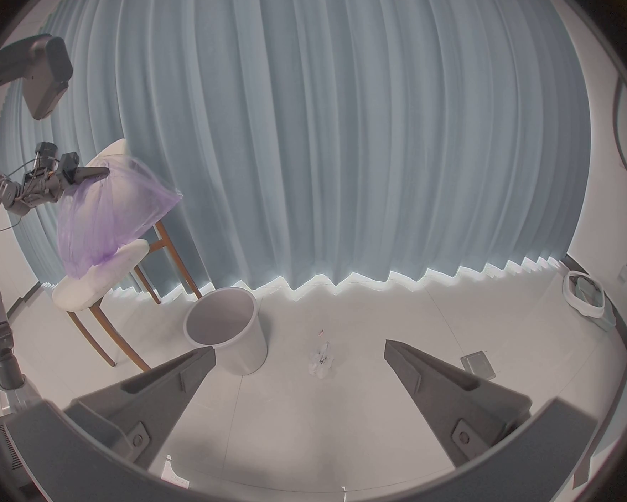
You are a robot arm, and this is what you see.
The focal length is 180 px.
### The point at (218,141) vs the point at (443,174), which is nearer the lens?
the point at (218,141)

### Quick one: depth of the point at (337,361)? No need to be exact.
0.57 m

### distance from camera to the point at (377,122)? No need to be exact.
0.53 m

